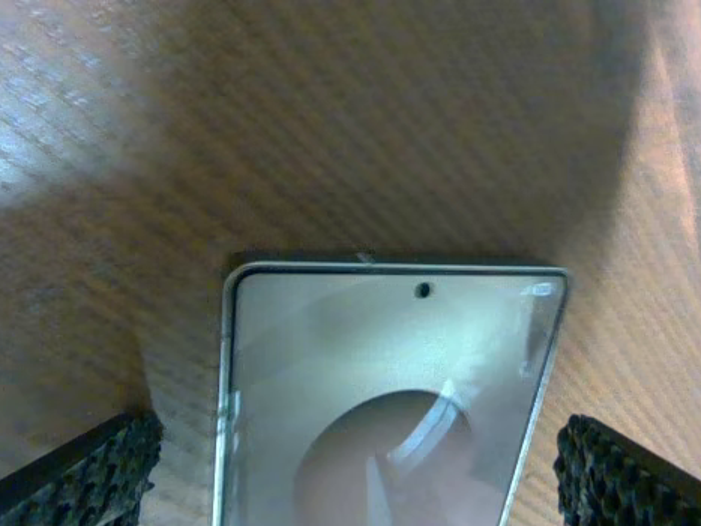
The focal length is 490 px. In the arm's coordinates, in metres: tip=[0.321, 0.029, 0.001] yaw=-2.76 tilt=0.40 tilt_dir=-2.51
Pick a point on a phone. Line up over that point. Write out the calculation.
Phone: at (386, 355)
Where the gripper would land: (326, 401)
Gap right in the picture ~ 0.014 m
Gap up in the picture ~ 0.008 m
Picture right, in the arm's axes = (cos(yaw), sin(yaw)) = (cos(-2.76), sin(-2.76)) = (-0.928, -0.372)
Picture up, in the arm's axes = (-sin(yaw), cos(yaw)) = (0.372, -0.928)
Move = gap right * picture right + gap up * picture up = 0.014 * (-0.928, -0.372) + 0.008 * (0.372, -0.928) = (-0.010, -0.013) m
Goal = tip + move = (0.321, 0.029) + (-0.010, -0.013) = (0.311, 0.016) m
Length of the move = sqrt((-0.010)**2 + (-0.013)**2) = 0.016 m
Already lined up (within 0.02 m)? 0.016 < 0.02, so yes
